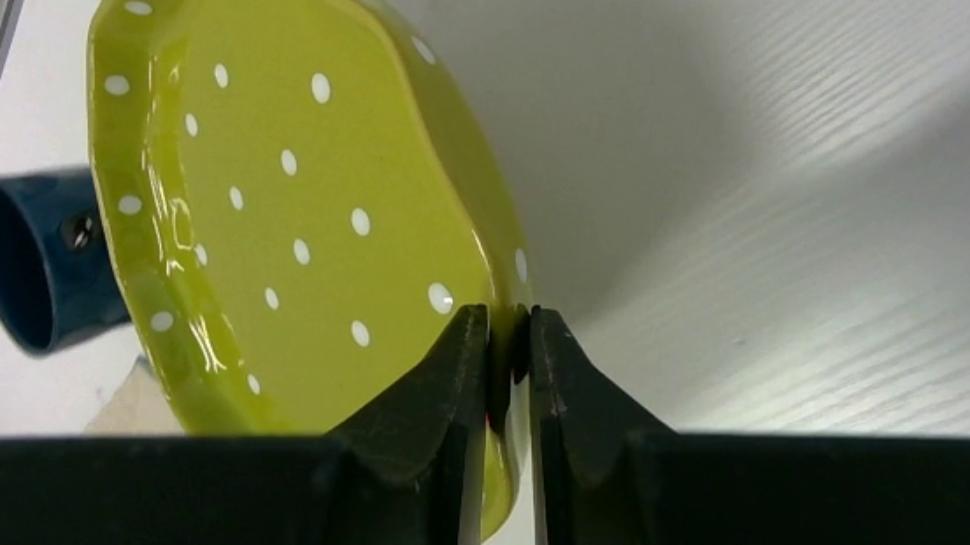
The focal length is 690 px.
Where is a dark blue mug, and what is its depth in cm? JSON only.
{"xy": [35, 230], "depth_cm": 30.3}
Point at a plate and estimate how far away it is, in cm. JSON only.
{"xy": [306, 200], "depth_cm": 19.3}
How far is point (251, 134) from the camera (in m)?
0.202
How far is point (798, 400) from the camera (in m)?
0.206
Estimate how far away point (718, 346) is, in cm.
21.8
